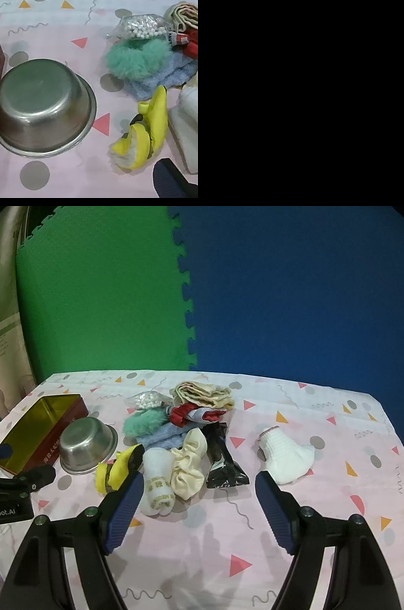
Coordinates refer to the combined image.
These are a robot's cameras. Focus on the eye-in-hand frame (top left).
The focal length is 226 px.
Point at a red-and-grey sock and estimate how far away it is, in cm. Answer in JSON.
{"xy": [196, 41], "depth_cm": 22.2}
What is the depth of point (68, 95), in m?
0.23
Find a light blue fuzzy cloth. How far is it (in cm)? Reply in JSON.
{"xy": [160, 76], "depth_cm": 24.8}
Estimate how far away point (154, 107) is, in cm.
20.3
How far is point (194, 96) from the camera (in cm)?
19.8
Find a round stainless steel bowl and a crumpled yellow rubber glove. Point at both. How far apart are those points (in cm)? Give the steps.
Round stainless steel bowl: pixel (44, 105), depth ≈ 22.5 cm
Crumpled yellow rubber glove: pixel (141, 131), depth ≈ 18.9 cm
Offset across the image ≈ 9.0 cm
Depth offset = 22.5 - 18.9 = 3.6 cm
Total distance = sqrt(offset across the image^2 + depth offset^2) = sqrt(9.0^2 + 3.6^2) = 9.7 cm
